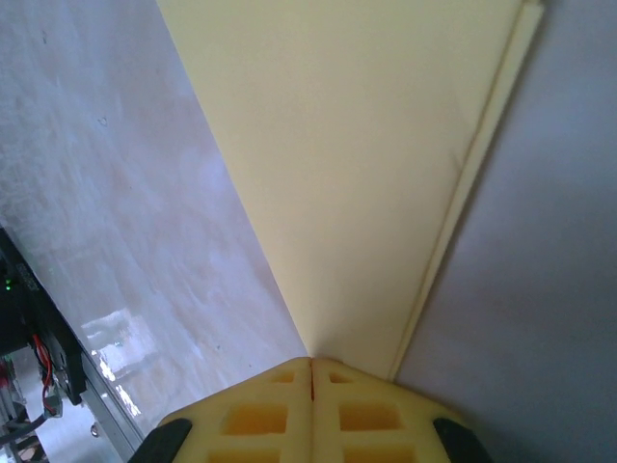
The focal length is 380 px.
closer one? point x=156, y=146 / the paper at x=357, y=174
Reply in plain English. Closer: the paper at x=357, y=174
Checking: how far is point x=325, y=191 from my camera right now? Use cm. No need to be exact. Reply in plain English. Roughly 8 centimeters.
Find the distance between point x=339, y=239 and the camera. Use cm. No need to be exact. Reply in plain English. Looks like 8 centimeters.
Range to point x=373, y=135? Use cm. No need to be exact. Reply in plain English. Around 7 centimeters.
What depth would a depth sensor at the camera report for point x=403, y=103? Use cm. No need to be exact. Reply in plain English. Close to 6 centimeters.
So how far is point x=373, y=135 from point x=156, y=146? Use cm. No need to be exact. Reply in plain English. Roughly 8 centimeters in a straight line.
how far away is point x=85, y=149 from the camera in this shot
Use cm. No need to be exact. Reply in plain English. 16 centimeters from the camera.
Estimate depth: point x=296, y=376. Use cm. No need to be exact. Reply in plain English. 8 centimeters.
